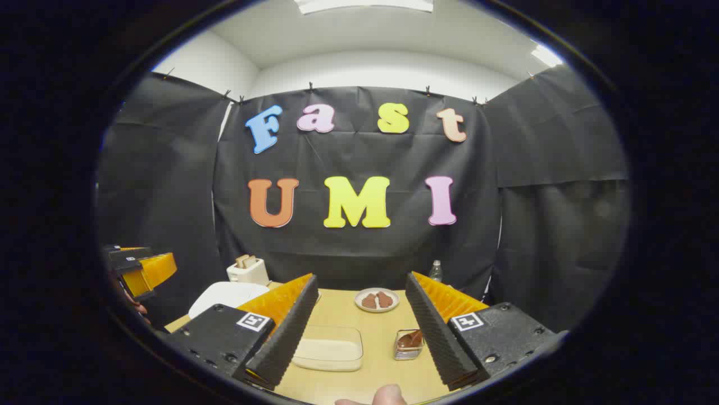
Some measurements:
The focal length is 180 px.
I'd like the distance from the camera to the spot at (403, 322). Report lengths in centimetres. Answer in JSON.
Answer: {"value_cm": 54}
What's the length of the vector from the spot at (206, 221) to the spot at (498, 230) (centimetres)? Answer in JSON.
Answer: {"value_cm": 179}
Give the 3D distance separating the spot at (491, 280) and the spot at (246, 95). Report lengths in centimetres. Answer in JSON.
Answer: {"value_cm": 227}
Find the depth of the spot at (228, 250). Report lengths in centimetres. Answer in JSON.
Answer: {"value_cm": 83}
